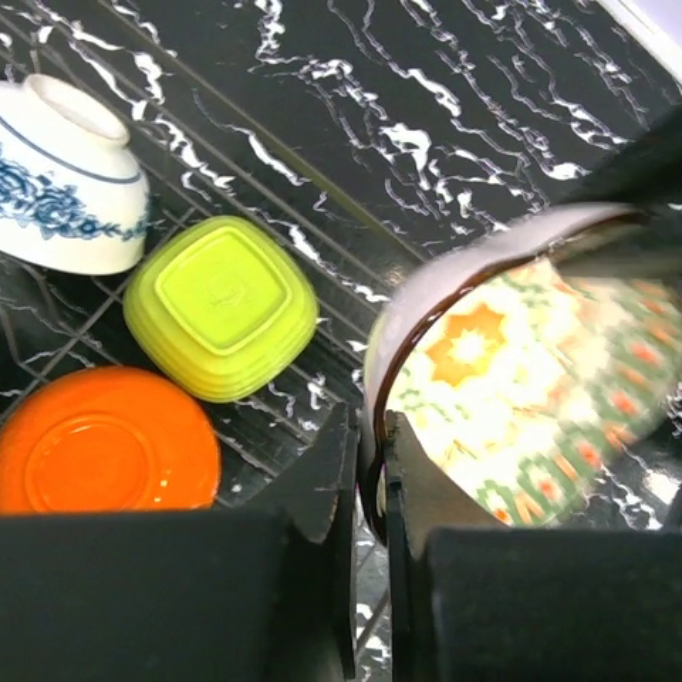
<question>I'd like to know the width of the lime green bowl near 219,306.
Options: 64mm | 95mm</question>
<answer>95mm</answer>
